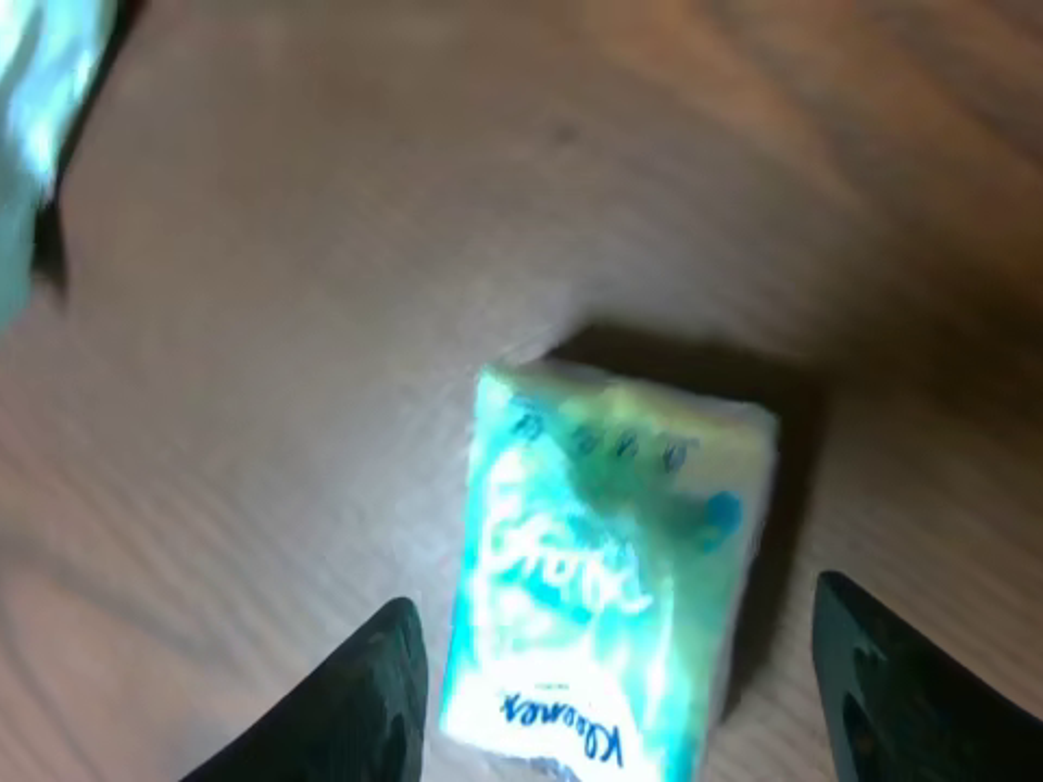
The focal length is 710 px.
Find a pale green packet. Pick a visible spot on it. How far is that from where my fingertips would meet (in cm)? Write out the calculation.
Where the fingertips would meet: pixel (596, 647), depth ≈ 9.5 cm
Pale green packet: pixel (620, 465), depth ≈ 11.3 cm
Ahead = object depth - fingertip depth = 11.3 - 9.5 = 1.8 cm
Right of the fingertips ≈ 0.4 cm
Down from the fingertips ≈ -2.2 cm
Distance = √(ahead² + right² + down²) = √(1.8² + 0.4² + (-2.2)²) = 2.9 cm
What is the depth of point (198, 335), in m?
0.174
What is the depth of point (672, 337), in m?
0.138
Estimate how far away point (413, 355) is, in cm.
15.6
